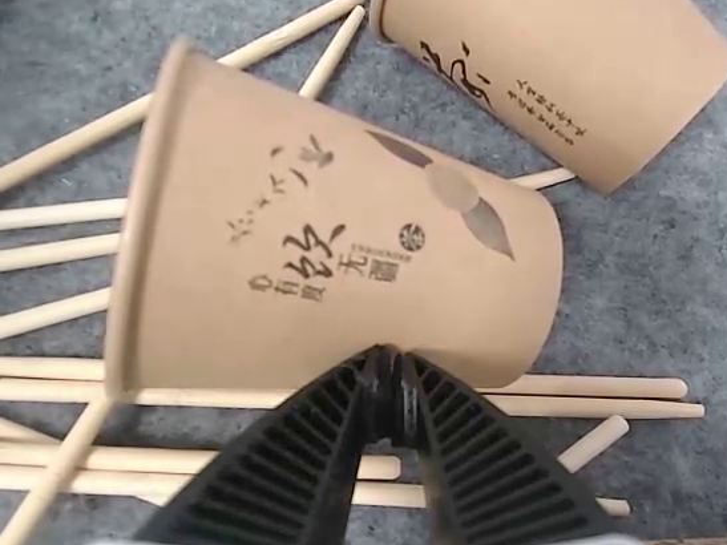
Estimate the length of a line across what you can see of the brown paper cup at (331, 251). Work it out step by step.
Actual span: about 8.5 cm
Edges: (127, 213), (557, 295)
Span in the image = sqrt((557 - 127)^2 + (295 - 213)^2) = 438 px
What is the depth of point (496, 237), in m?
0.124
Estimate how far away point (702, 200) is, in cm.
19.9
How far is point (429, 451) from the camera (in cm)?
10.1
